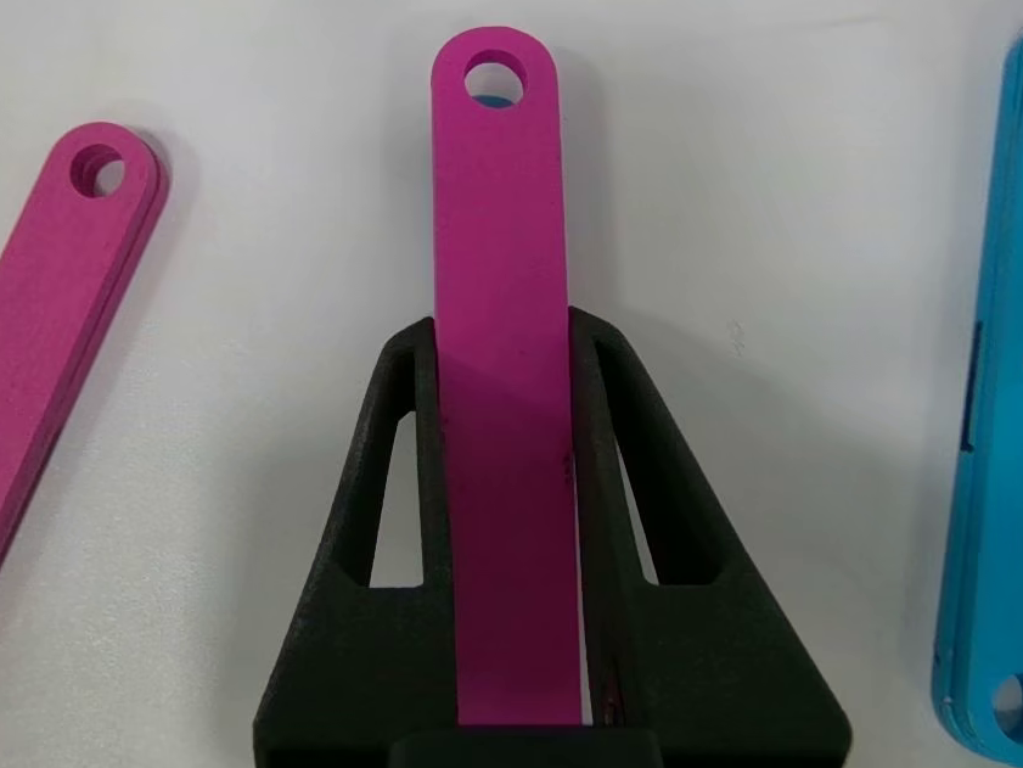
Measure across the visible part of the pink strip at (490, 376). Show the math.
Real span ≈ 1.9 cm
Edges: (440, 378), (569, 374)
Span in pixels = √((569 − 440)² + (378 − 374)²) = 129 px
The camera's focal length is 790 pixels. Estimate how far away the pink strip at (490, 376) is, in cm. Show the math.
Distance from the camera = focal length × real span / span in pixels = 790 × 1.9 / 129 = 11.6 cm
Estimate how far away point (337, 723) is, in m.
0.072
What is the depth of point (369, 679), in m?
0.075
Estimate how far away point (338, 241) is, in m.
0.132
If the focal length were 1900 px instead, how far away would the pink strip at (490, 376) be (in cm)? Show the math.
Distance from the camera = focal length × real span / span in pixels = 1900 × 1.9 / 129 = 28.0 cm
